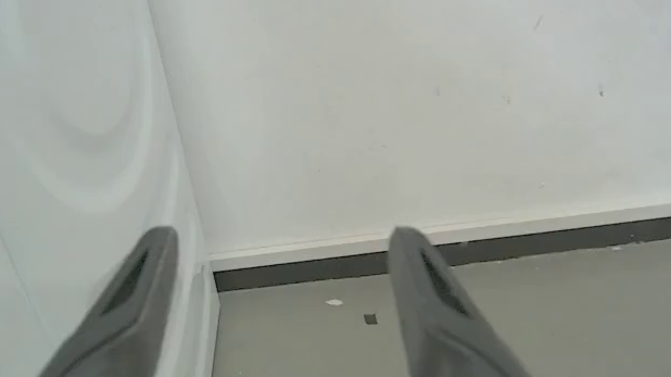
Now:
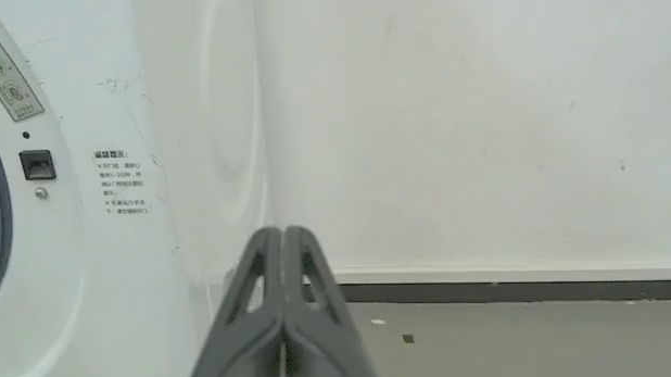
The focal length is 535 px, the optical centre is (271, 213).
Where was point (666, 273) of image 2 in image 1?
[654, 211]
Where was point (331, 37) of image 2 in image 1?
out of view
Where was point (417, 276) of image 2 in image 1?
[374, 245]
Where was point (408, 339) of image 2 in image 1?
[370, 320]
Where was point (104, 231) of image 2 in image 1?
out of view
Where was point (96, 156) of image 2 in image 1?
out of view
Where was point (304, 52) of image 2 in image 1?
out of view
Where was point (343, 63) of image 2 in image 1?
out of view
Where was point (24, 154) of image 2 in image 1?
out of view
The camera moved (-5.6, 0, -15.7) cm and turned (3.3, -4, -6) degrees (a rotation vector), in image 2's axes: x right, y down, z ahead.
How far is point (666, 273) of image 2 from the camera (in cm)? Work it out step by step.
In image 1: (654, 211)
Lens distortion: too large to triangulate
Depth by eye ≈ 89.0 cm
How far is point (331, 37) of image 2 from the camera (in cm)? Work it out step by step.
In image 1: out of view, so can't triangulate
Depth by eye ≈ 79.5 cm
